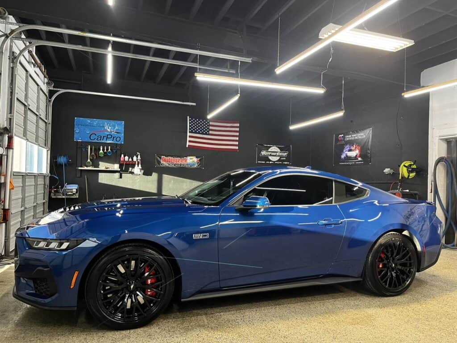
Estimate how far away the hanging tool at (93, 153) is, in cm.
800.8
